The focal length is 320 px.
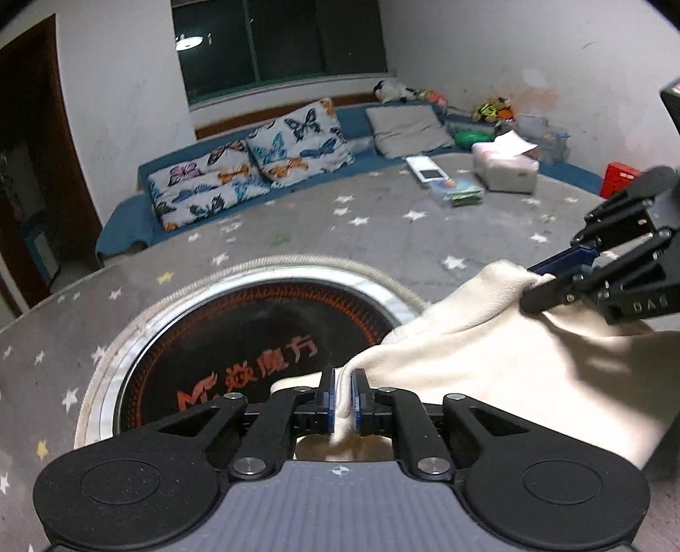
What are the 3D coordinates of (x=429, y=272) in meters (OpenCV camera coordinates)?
(0.079, -0.024, 0.280)

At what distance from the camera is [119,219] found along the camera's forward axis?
1.123m

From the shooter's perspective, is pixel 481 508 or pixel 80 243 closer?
pixel 481 508

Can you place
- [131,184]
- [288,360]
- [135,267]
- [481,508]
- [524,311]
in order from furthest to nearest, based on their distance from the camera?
[131,184] > [135,267] > [288,360] > [524,311] > [481,508]

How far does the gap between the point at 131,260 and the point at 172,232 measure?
1106mm

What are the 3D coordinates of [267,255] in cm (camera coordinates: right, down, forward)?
(-8.4, -4.8, 34.6)

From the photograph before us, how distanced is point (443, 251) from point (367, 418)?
0.800 ft

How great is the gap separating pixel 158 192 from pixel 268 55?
1.695 meters

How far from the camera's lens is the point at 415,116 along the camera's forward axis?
2.030 metres

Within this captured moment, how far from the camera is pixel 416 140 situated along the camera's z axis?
200.4 centimetres

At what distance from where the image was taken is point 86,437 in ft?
0.553

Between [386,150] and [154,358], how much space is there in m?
2.117

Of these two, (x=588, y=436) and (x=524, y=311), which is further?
(x=524, y=311)

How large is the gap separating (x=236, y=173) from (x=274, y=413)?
1.802 meters

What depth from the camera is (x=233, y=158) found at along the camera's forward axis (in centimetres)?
162.4

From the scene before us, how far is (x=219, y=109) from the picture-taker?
6.342ft

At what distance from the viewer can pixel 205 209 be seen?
1.445 m

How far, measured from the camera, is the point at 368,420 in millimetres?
99

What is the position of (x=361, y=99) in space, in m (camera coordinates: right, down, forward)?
(0.163, -1.625, 2.204)

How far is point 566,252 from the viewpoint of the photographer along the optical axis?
6.74 inches

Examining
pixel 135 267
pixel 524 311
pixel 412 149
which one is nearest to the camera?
pixel 524 311

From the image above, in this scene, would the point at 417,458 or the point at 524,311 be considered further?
the point at 524,311

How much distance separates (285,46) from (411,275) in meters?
2.935
